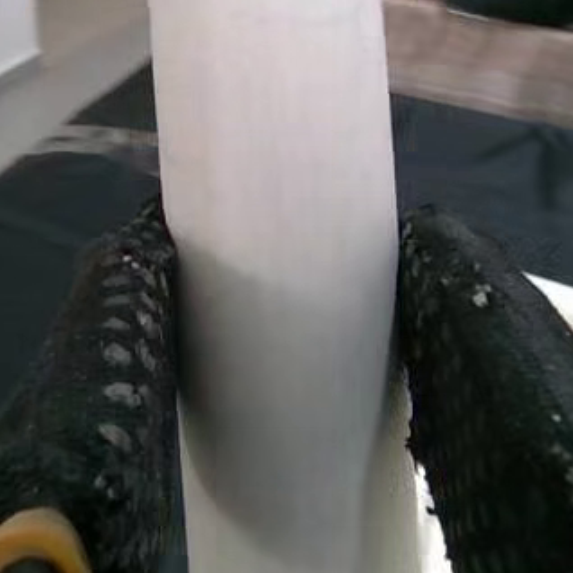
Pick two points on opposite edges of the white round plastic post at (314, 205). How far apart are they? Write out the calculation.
Real span ~ 2.7 cm
Edges: (168, 217), (394, 200)
Span in pixels = sqrt((394 - 168)**2 + (217 - 200)**2) = 227 px
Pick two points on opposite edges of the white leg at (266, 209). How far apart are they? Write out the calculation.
Real span ~ 2.8 cm
Edges: (166, 217), (394, 200)
Span in pixels = sqrt((394 - 166)**2 + (217 - 200)**2) = 229 px
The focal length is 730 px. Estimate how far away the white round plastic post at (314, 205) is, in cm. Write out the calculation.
Distance = focal length * real span / span in pixels = 730 * 2.7 / 227 = 8.7 cm
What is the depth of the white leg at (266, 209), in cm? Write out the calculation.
Distance = focal length * real span / span in pixels = 730 * 2.8 / 229 = 8.9 cm
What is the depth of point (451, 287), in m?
0.075
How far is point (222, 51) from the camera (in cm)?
8.2
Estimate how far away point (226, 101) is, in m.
0.082
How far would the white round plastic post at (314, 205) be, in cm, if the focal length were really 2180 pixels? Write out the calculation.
Distance = focal length * real span / span in pixels = 2180 * 2.7 / 227 = 25.9 cm
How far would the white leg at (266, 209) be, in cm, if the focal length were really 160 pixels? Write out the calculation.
Distance = focal length * real span / span in pixels = 160 * 2.8 / 229 = 2.0 cm
